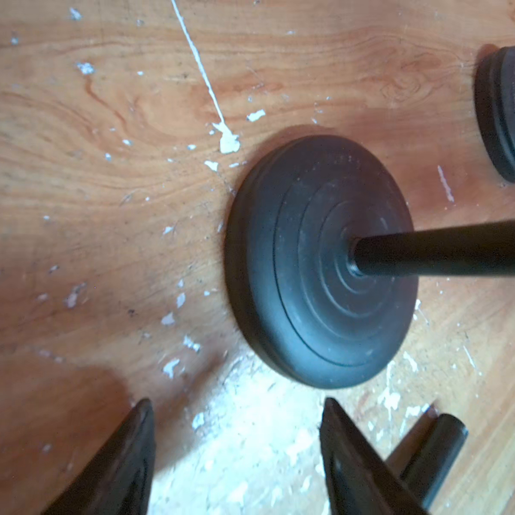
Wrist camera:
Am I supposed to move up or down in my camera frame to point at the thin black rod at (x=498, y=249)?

up

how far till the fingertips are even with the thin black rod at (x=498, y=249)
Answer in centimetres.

approx. 0.8 cm

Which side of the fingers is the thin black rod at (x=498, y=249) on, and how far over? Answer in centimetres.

right by 7.1 cm

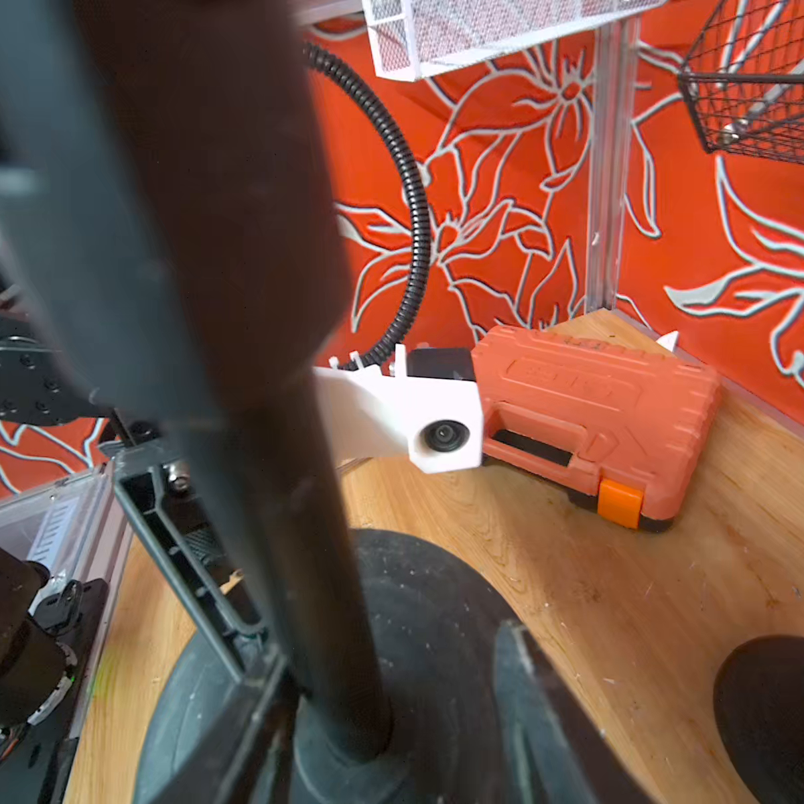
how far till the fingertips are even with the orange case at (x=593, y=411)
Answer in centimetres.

approx. 33.9 cm

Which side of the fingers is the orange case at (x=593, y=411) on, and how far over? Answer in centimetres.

right by 19.1 cm

